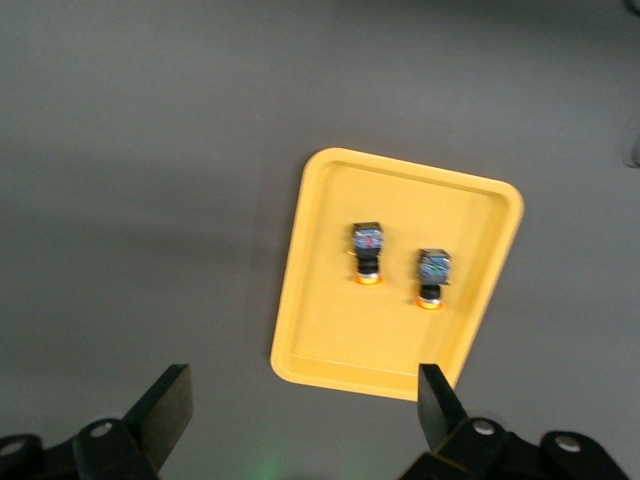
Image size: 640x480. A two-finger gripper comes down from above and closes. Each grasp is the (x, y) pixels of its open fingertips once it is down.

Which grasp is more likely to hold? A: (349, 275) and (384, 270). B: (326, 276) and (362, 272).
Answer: A

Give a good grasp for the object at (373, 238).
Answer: [[345, 252], [386, 250]]

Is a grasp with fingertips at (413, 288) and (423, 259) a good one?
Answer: No

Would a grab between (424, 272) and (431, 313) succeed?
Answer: No

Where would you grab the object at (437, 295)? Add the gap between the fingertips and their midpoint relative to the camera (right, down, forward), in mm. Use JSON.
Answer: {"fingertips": [[409, 277], [451, 276]], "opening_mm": 56, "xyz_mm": [143, 47, 515]}

